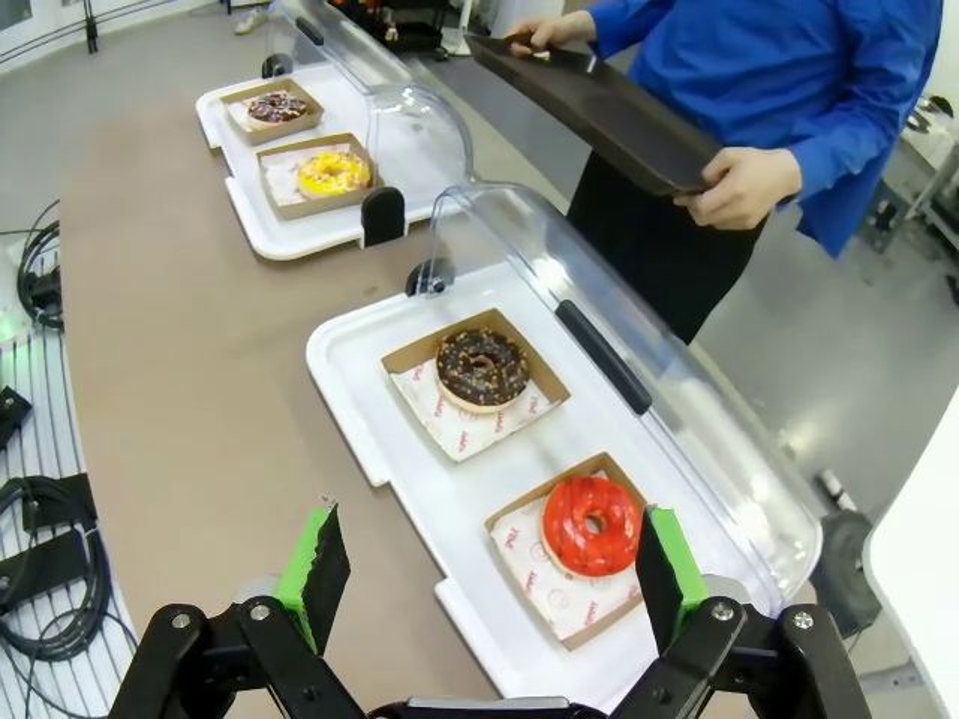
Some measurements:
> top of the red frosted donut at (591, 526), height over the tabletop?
About 48 mm.
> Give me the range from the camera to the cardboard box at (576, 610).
About 435 mm.
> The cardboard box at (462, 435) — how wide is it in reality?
About 137 mm.
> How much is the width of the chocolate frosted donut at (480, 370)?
About 88 mm.
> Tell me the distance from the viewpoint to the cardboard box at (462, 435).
About 516 mm.
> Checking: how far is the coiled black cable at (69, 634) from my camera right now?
About 435 mm.
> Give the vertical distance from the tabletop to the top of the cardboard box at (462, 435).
About 28 mm.
